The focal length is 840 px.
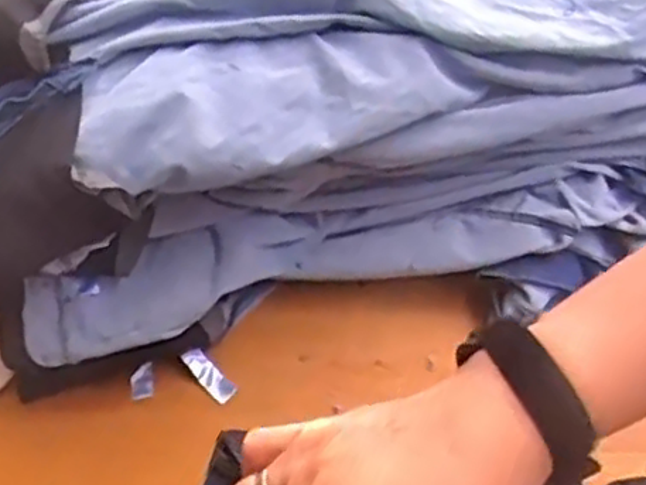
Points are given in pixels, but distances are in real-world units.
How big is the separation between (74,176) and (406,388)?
44.8 cm

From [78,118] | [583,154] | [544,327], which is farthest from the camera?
[583,154]

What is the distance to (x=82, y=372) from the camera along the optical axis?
0.969 meters

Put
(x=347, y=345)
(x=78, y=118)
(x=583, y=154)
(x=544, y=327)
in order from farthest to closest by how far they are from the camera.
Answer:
(x=347, y=345)
(x=583, y=154)
(x=78, y=118)
(x=544, y=327)

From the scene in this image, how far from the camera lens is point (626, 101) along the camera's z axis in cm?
86.3

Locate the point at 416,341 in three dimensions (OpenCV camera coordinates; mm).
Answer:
(108, 114, 972)

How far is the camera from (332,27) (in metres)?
0.837

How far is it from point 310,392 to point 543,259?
311 mm

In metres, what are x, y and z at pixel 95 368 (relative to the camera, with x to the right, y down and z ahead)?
(-0.261, 0.143, 0.968)

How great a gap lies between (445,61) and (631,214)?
0.886 ft

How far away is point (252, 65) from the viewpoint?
836 millimetres

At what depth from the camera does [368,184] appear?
0.936 metres

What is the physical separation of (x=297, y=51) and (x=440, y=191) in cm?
23.0

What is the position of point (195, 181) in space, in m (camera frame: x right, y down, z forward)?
(-0.124, -0.060, 0.818)

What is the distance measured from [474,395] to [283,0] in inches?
23.11

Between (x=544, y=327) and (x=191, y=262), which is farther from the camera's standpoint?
(x=191, y=262)

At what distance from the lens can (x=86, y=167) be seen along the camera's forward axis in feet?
2.556

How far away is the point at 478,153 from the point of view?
90.1 centimetres

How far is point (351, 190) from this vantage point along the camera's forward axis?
94.2 cm

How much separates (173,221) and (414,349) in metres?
0.313

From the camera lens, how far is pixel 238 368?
0.996 m

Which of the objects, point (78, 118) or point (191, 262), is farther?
point (191, 262)

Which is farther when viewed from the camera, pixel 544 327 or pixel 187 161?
pixel 187 161
